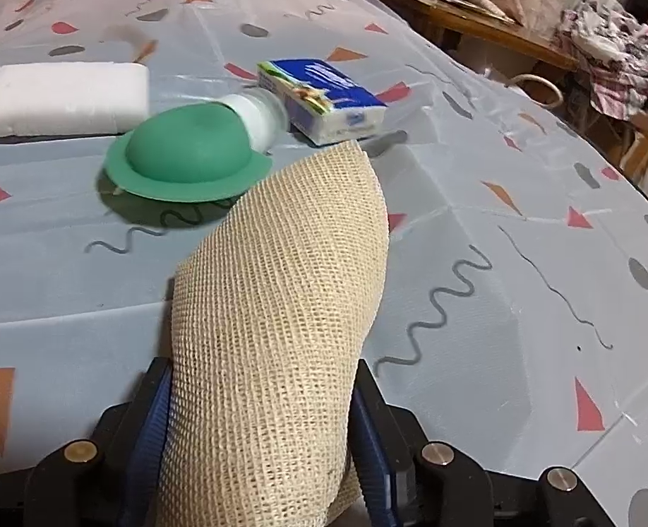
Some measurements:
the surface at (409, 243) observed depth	0.19 metres
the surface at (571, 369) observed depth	0.17 metres
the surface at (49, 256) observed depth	0.14 metres
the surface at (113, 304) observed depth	0.14 metres
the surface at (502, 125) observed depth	0.35 metres
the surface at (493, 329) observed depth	0.17 metres
